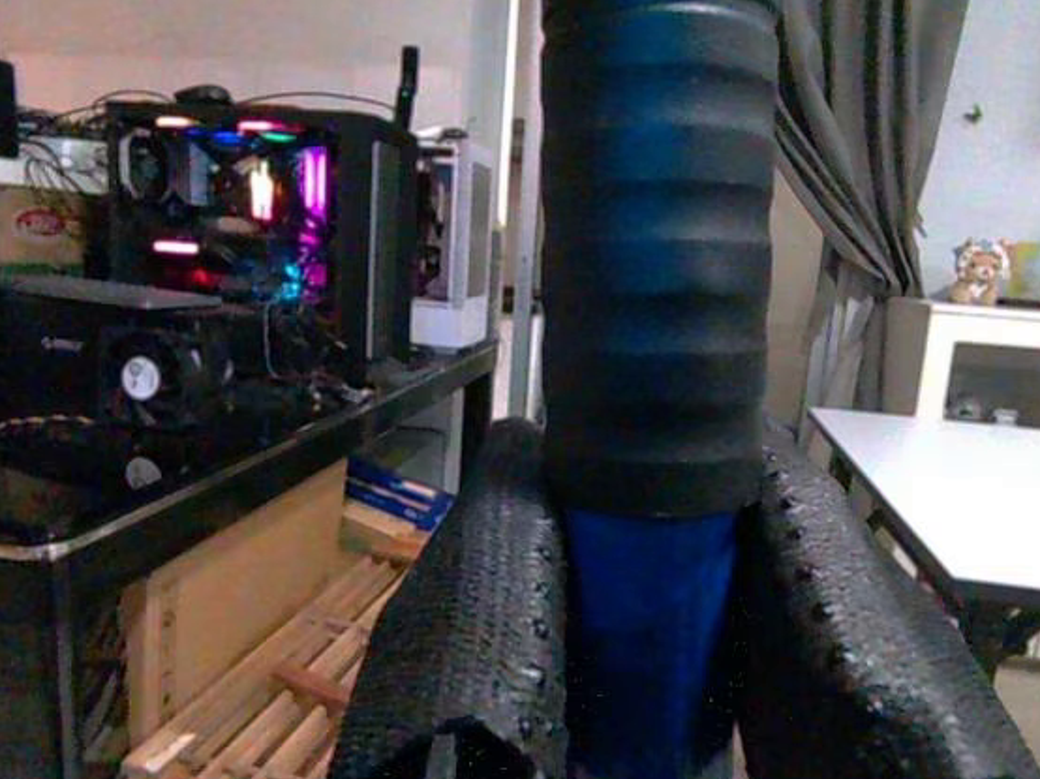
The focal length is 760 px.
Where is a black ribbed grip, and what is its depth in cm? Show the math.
Location: (659, 47)
Endpoints: (545, 226), (766, 226)
Size in the image = 766 - 545 = 221 px
Physical size: about 2.0 cm
Depth = focal length * physical size / size in the image = 760 * 2.0 / 221 = 6.9 cm
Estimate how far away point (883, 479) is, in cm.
91.7
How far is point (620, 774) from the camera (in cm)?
7.5
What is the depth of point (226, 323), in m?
1.08
